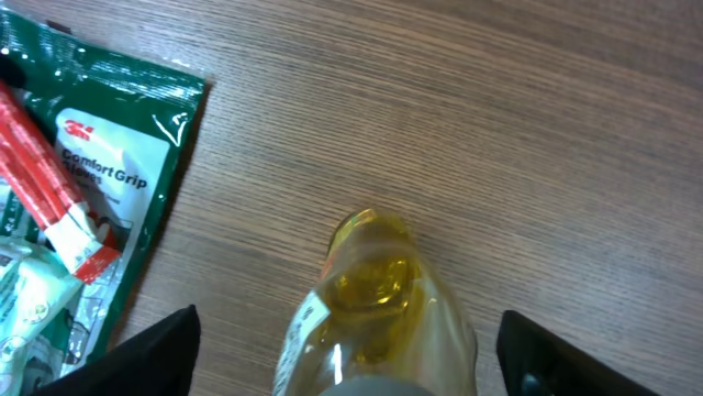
- How far does the spot at (x=671, y=338) sit from the spot at (x=494, y=63)? [inches]
= 7.2
- In this picture, how far from the camera is the spot at (x=494, y=63)? [inches]
= 7.6
- Could you estimate how far the spot at (x=393, y=205) is from the camera? [inches]
= 7.9
- how far away is the spot at (x=671, y=338) from the camera in this shot
[inches]
= 7.8
